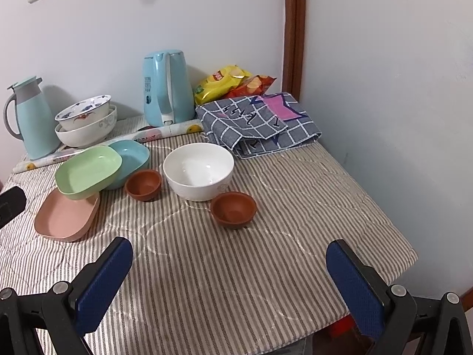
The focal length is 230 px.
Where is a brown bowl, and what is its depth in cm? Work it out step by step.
Pixel: (232, 208)
Opposite edges: (210, 209), (256, 209)
Size in the image = 256 - 210 = 46 px
Real size ≈ 7.1 cm
Distance from the camera = focal length * real size / size in the image = 230 * 7.1 / 46 = 35.5 cm
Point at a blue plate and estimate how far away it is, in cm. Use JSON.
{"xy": [135, 155], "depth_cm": 49.3}
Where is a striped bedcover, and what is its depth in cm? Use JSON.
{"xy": [207, 295], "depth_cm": 26.8}
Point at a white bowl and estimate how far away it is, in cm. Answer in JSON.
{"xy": [199, 170], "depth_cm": 42.8}
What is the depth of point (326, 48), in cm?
56.0
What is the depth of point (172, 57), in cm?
50.4
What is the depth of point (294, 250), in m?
0.319
